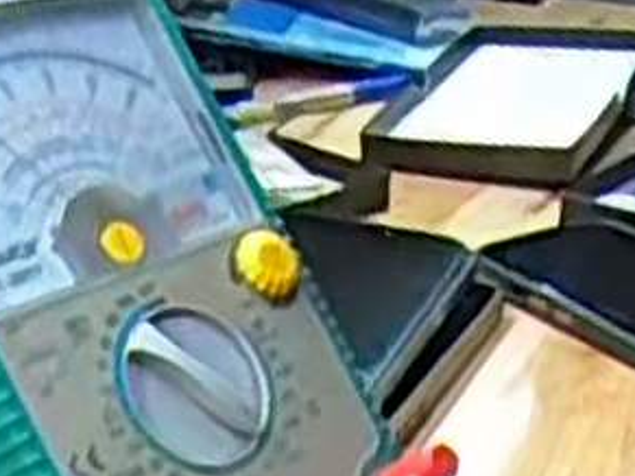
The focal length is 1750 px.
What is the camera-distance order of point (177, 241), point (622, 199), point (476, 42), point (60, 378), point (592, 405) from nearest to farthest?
point (60, 378)
point (177, 241)
point (592, 405)
point (622, 199)
point (476, 42)

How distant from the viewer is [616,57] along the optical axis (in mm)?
940

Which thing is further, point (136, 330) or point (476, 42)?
point (476, 42)

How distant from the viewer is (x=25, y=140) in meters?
0.441

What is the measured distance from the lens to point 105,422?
0.410 metres

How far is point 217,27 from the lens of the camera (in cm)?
98.9

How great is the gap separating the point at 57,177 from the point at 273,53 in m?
0.535

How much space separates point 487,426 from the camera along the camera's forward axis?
65.8 cm

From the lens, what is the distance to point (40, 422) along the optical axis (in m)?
0.401

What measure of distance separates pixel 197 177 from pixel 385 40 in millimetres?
538

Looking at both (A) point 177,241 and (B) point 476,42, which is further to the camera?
(B) point 476,42

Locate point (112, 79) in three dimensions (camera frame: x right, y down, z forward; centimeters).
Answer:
(-5.4, -4.2, 46.9)

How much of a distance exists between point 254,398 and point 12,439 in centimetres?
6.6

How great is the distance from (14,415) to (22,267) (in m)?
0.042

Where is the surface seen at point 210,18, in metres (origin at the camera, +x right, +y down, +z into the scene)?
(-0.060, -0.124, 1.000)

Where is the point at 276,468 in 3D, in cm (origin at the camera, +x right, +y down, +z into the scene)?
(-1.0, 5.7, 43.7)

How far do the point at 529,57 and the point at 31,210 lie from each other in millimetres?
562

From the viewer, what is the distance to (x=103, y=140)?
0.458 metres

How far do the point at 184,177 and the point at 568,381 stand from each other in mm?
195

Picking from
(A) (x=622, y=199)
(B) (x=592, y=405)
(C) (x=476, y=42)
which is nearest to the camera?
(B) (x=592, y=405)

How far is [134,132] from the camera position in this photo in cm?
46.8

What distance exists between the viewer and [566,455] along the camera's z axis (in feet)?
1.786

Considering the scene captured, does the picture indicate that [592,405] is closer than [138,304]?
No
